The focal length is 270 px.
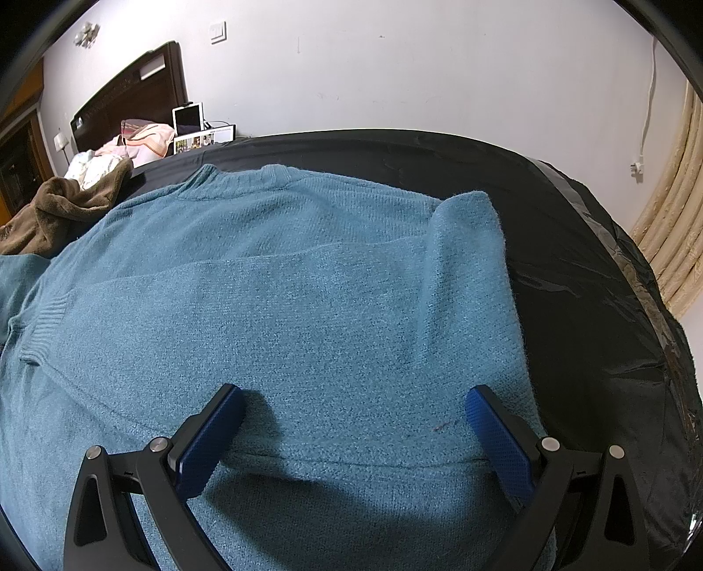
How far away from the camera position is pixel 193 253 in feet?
0.560

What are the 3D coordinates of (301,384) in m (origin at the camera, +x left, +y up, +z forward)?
(0.023, -0.032, 0.113)

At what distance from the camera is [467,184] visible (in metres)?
0.256

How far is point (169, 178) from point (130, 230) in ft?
0.440

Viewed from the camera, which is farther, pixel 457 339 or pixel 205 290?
pixel 205 290

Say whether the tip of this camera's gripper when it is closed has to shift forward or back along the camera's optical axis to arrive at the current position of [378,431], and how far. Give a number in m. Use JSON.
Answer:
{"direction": "back", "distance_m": 0.028}

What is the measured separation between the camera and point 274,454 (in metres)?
0.094

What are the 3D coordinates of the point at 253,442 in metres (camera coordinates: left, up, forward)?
(0.041, -0.054, 0.097)

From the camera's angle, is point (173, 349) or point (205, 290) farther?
point (205, 290)

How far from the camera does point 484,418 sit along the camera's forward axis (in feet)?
0.284

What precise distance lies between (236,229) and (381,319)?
0.134 metres

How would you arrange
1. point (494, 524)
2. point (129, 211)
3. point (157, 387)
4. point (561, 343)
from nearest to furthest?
point (494, 524)
point (157, 387)
point (561, 343)
point (129, 211)

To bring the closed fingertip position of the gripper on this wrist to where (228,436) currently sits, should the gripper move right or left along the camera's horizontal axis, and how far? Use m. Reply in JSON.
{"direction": "left", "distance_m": 0.049}

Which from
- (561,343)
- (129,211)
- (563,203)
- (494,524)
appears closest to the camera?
(494,524)

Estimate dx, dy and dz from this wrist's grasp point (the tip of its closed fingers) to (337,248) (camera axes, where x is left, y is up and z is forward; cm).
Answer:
(1.1, 7.4, 3.4)

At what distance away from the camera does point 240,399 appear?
0.103 metres

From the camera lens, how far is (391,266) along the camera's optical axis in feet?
0.506

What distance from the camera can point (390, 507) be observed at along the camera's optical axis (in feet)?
0.277

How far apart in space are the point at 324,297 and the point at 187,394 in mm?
86

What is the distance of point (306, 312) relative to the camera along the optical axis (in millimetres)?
136

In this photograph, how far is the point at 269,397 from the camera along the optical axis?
0.109 meters

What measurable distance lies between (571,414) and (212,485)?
0.182 metres

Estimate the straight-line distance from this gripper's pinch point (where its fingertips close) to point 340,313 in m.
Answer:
0.036

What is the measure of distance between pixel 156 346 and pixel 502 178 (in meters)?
0.385

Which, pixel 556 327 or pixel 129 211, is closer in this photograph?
pixel 556 327

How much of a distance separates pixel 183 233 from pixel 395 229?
0.167 meters

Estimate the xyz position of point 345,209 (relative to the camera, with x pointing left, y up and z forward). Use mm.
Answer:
(6, 74, 192)
